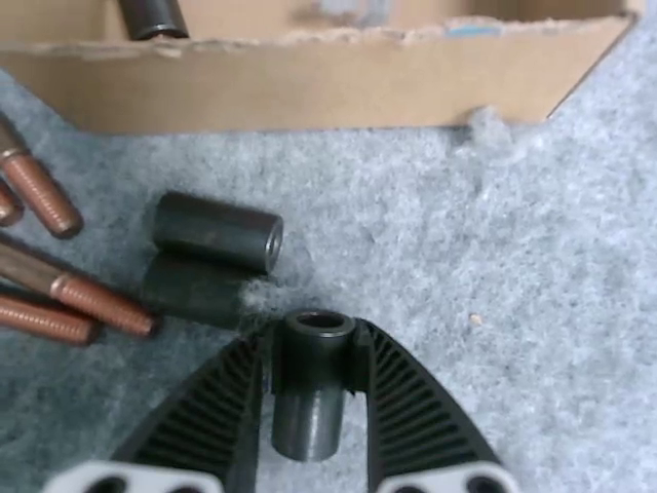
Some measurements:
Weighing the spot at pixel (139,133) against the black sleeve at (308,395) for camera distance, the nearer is the black sleeve at (308,395).
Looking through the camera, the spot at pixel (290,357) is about 111 mm away.
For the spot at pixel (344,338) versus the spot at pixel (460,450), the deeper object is the spot at pixel (344,338).
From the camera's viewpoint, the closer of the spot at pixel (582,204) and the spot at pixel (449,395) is the spot at pixel (449,395).
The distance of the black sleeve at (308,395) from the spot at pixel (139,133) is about 99 mm.
